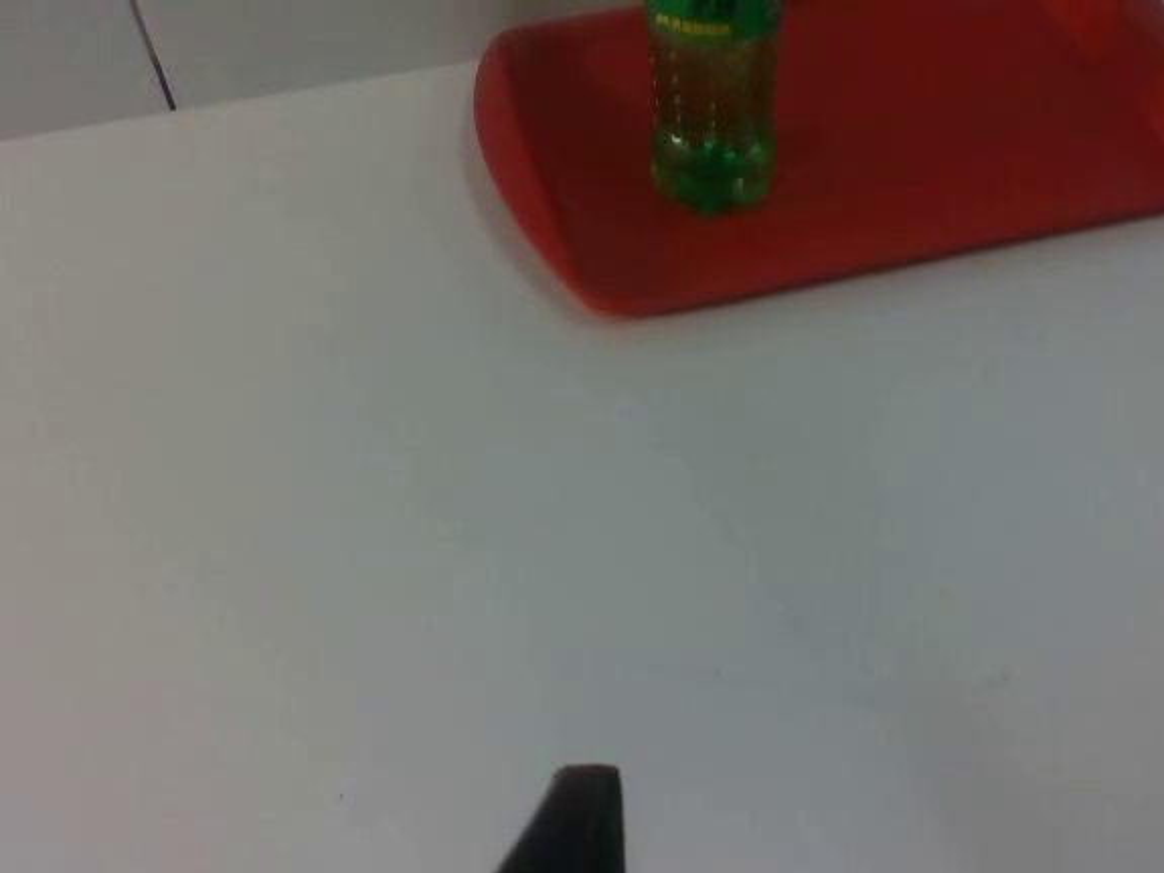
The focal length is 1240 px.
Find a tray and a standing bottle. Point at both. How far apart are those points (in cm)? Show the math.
Tray: at (952, 183), depth ≈ 63.4 cm
Standing bottle: at (709, 122), depth ≈ 59.0 cm
Offset in the image plane ≈ 12.6 cm
Depth offset = 63.4 - 59.0 = 4.4 cm
Total distance = √(offset in the image plane² + depth offset²) = √(12.6² + 4.4²) = 13.3 cm
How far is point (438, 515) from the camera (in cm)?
51.1
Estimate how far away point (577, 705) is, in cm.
45.2
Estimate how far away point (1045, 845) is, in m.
0.415
